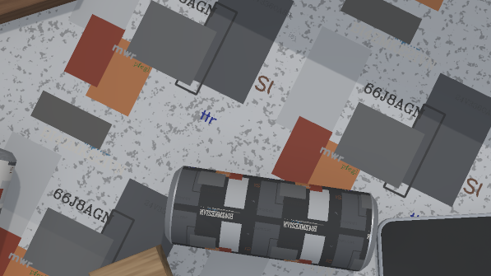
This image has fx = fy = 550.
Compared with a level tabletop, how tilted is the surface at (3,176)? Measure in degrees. 86 degrees
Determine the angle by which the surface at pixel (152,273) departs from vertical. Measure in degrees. 90 degrees
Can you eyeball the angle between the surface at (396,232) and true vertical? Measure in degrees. 90 degrees
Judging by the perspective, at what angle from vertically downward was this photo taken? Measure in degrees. 7 degrees
